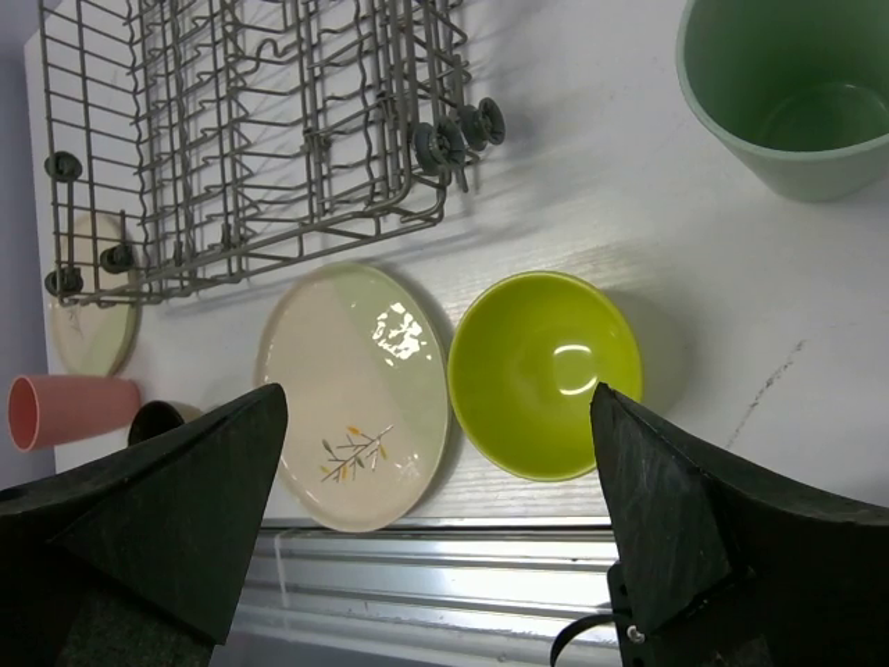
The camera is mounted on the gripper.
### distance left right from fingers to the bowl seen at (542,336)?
0.056 m right

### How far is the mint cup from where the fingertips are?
~0.235 m

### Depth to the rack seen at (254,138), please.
~0.503 m

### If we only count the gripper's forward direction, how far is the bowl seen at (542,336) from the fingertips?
~0.127 m

